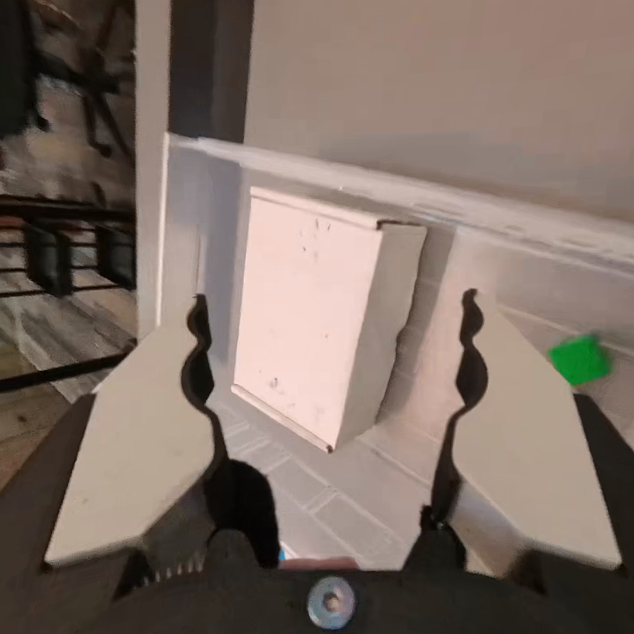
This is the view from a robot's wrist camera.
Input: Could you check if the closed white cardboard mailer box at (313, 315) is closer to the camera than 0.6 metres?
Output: Yes
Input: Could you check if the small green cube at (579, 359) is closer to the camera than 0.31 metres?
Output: Yes
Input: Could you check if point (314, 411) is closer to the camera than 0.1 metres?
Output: No
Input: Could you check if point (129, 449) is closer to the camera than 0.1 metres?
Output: Yes
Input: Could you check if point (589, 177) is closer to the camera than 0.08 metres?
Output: No
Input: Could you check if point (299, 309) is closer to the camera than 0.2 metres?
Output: No
